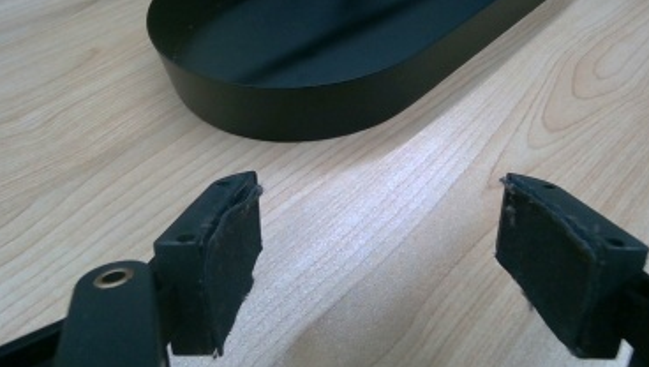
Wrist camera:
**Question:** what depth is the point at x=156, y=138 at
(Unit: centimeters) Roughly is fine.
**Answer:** Close to 18 cm.

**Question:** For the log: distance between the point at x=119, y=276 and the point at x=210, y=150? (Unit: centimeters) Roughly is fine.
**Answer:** It comes to 11 cm.

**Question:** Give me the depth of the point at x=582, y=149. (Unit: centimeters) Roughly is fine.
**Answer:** Looks like 16 cm.

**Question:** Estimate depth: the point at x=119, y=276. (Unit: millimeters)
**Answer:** It's 69 mm away.

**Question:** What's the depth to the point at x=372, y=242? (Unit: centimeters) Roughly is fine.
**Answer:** 14 cm.

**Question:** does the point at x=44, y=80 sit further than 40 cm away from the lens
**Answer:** no

